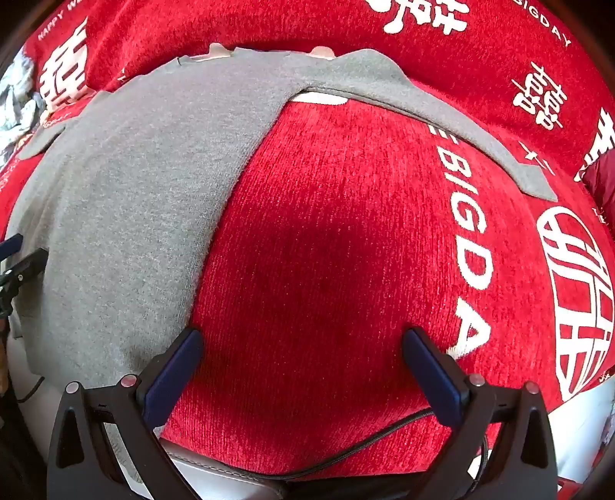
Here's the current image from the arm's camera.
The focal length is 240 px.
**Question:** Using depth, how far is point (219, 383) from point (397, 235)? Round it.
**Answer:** 12 cm

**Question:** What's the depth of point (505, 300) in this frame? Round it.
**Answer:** 12 cm

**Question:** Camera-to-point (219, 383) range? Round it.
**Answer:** 10 cm

